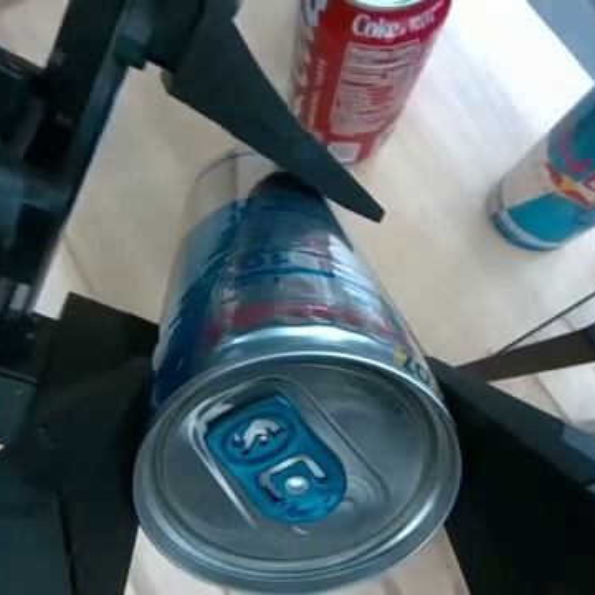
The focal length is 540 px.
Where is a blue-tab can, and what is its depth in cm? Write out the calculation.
Location: (298, 471)
Opposite edges: (156, 356), (443, 405)
Apparent size = √((443 − 156)² + (405 − 356)²) = 291 px
True size ≈ 4.6 cm
Depth = focal length × true size ÷ apparent size = 540 × 4.6 ÷ 291 = 8.5 cm
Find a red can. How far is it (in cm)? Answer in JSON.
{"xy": [364, 38], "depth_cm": 22.0}
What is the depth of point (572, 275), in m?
0.306
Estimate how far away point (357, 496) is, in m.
0.089
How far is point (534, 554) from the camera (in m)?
0.070
